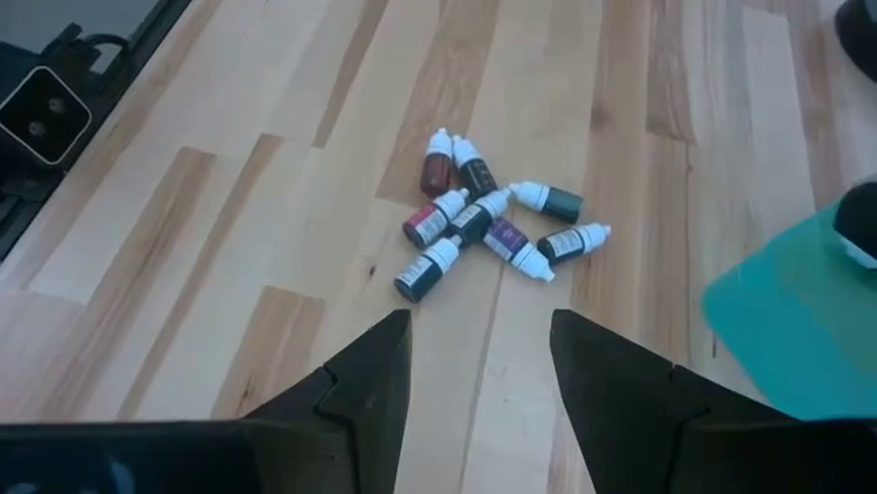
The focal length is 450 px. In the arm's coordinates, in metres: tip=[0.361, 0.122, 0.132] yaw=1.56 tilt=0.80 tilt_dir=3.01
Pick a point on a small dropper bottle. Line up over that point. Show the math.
Small dropper bottle: pixel (577, 240)
Going straight down, the gripper lands at: (426, 396)
Gap right in the image ≈ 0.089 m
Gap up in the image ≈ 0.090 m
Image right, in the arm's axes = (cos(yaw), sin(yaw)) = (cos(1.56), sin(1.56)) = (0.011, 1.000)
Image up, in the arm's axes = (-sin(yaw), cos(yaw)) = (-1.000, 0.011)
Move = gap right × image right + gap up × image up = 0.089 × (0.011, 1.000) + 0.090 × (-1.000, 0.011) = (-0.089, 0.090) m
Goal = tip + move = (0.361, 0.122) + (-0.089, 0.090) = (0.272, 0.212) m
Length of the move = √((-0.089)² + 0.090²) = 0.127 m
Lined up before the move (within 0.02 m)? 0.127 ≥ 0.02, so no
